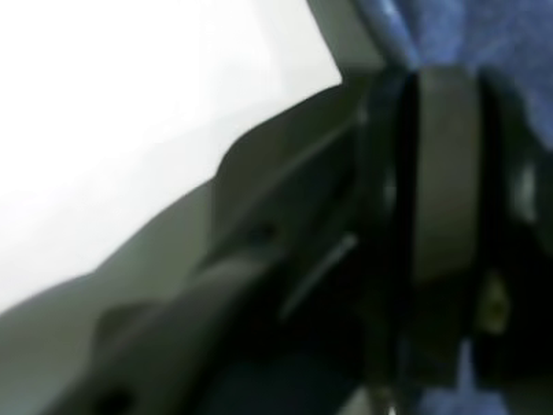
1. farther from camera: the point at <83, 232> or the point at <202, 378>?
the point at <83, 232>
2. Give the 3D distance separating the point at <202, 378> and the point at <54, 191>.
approximately 2.5 inches
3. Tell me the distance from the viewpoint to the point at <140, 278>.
approximately 5.1 inches
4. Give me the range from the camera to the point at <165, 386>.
approximately 2.7 inches
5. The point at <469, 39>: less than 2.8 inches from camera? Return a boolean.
false
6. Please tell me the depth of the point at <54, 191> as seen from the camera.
approximately 4.9 inches
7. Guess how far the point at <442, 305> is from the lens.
approximately 3.8 inches
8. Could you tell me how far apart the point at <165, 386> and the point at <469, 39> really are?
approximately 3.4 inches
